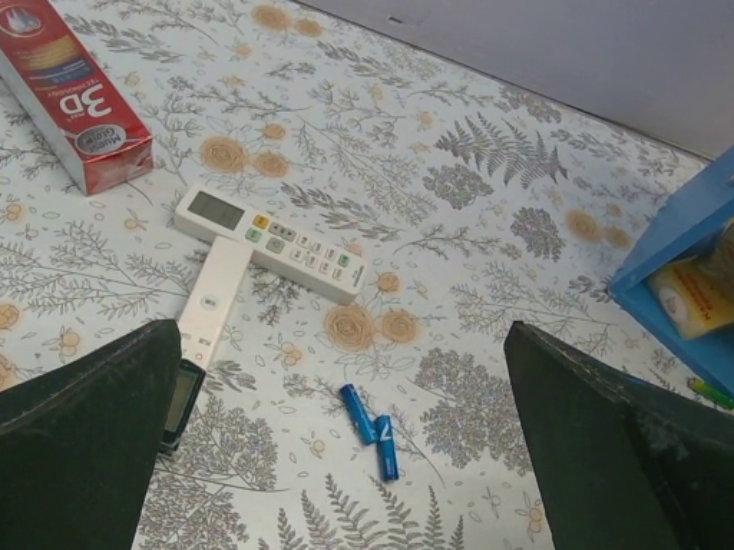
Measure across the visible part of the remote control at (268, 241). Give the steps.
Actual size ≈ 14.8 cm
Edge pixels: (181, 201), (361, 285)
Apparent size = sqrt((361 - 181)^2 + (285 - 201)^2) = 199 px
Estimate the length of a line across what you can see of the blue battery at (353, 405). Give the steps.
Actual size ≈ 4.2 cm
Edge pixels: (344, 386), (372, 442)
Apparent size = sqrt((372 - 344)^2 + (442 - 386)^2) = 63 px
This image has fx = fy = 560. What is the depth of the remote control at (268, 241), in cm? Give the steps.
Distance = focal length * actual size / apparent size = 560 * 14.8 / 199 = 41.6 cm
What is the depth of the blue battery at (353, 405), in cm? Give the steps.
Distance = focal length * actual size / apparent size = 560 * 4.2 / 63 = 37.3 cm
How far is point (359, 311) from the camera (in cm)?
43.4
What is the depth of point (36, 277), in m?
0.372
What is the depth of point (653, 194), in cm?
63.0
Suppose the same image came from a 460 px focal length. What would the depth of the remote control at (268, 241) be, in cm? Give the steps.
Distance = focal length * actual size / apparent size = 460 * 14.8 / 199 = 34.2 cm
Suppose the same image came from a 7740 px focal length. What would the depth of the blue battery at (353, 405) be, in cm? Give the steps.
Distance = focal length * actual size / apparent size = 7740 * 4.2 / 63 = 516.0 cm
